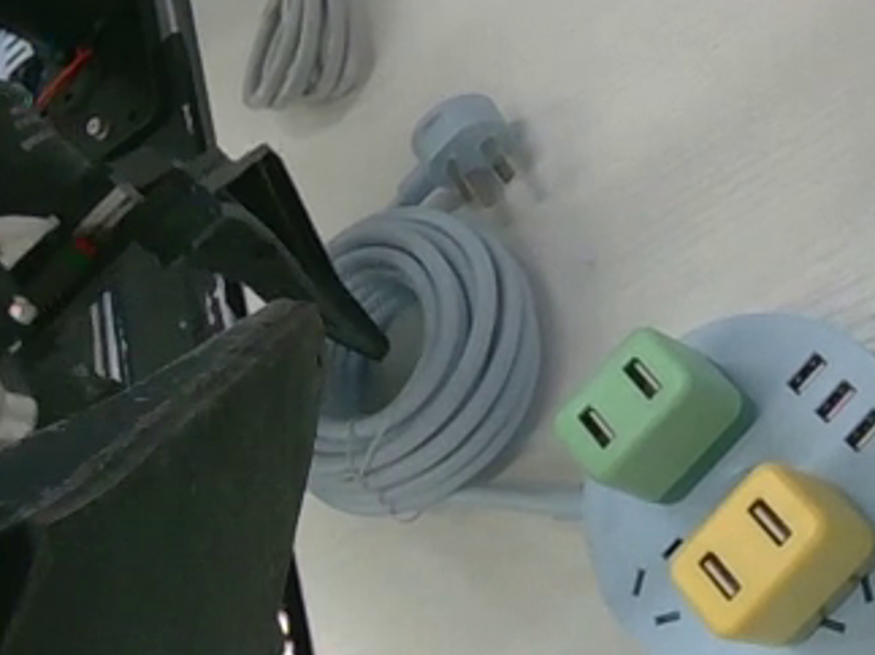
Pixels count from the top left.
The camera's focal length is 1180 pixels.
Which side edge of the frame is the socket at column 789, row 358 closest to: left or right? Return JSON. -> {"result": "right"}
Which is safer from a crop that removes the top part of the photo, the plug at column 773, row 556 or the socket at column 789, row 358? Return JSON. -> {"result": "the plug"}
